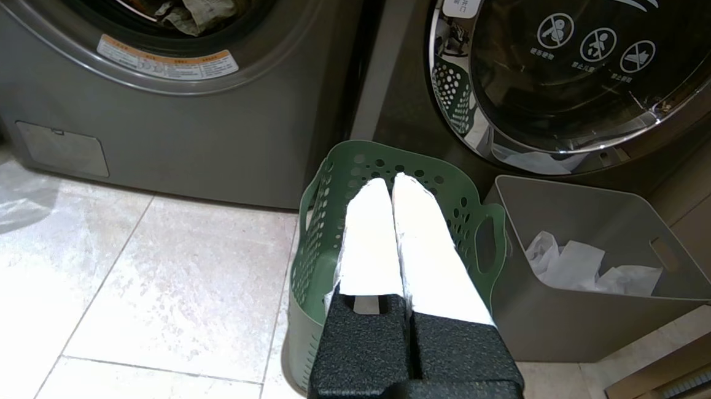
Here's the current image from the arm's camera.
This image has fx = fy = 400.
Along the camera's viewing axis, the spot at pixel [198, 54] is 71.5 cm out.
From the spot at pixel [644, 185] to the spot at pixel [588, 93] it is 32.0 cm.
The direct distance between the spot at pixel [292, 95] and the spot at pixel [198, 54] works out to 17.9 cm.
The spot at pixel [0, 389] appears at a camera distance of 59.1 cm.
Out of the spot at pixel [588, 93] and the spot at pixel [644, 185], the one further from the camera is the spot at pixel [644, 185].
